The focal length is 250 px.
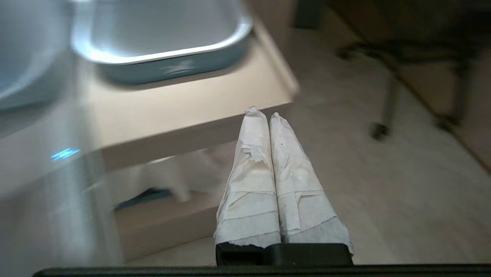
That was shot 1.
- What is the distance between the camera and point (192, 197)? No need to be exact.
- Around 0.89 m.
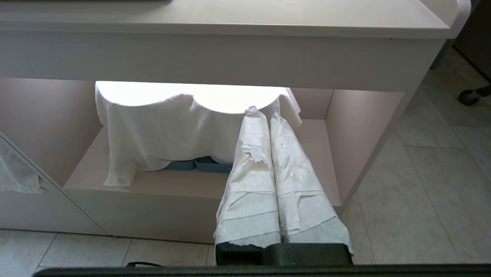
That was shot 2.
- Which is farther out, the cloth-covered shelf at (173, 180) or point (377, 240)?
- The farther one is point (377, 240).
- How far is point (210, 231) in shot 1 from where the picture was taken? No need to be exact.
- That's 1.13 m.
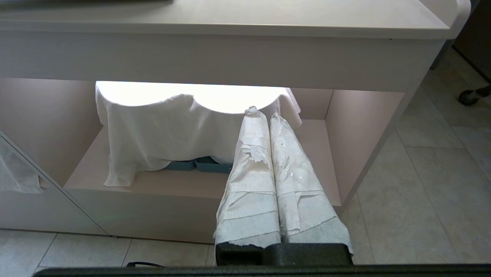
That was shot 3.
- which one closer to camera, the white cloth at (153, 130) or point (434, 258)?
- Going with the white cloth at (153, 130).
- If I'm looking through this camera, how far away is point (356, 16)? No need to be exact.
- Close to 0.35 m.
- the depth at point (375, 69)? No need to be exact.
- I'd estimate 0.38 m.
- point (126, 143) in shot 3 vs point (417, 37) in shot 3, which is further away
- Point (126, 143) in shot 3 is the farther one.
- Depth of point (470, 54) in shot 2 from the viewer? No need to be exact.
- I'd estimate 1.83 m.
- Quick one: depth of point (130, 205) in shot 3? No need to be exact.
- I'd estimate 0.79 m.
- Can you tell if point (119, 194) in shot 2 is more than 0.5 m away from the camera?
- yes
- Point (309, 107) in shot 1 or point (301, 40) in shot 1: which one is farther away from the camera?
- Point (301, 40) in shot 1 is the farther one.
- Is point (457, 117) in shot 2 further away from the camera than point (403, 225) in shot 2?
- yes
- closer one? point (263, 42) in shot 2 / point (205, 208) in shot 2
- Point (263, 42) in shot 2 is nearer the lens.
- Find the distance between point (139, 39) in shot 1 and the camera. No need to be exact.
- Approximately 0.56 m.
